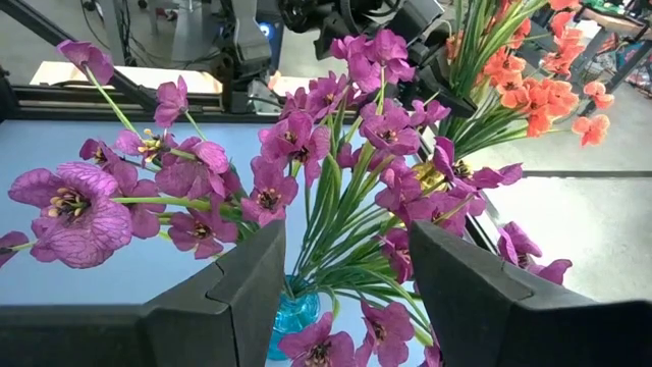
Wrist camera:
**Would pushing the magenta blossom located at 390,329 to the left, as seen from the camera, move it toward the stem located at 89,72?**
Yes.

**Which direction, left or right, in the image should the blue vase located at 297,314 be carried to place it onto the stem located at 89,72?**
Left.

